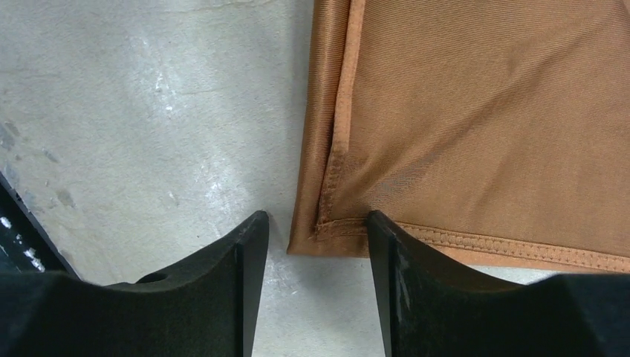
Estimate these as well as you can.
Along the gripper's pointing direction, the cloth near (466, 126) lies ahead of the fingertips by 1.1in.
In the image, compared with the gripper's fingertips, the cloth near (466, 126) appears higher.
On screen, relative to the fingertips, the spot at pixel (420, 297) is lower.
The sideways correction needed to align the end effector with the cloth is 2.6in right.
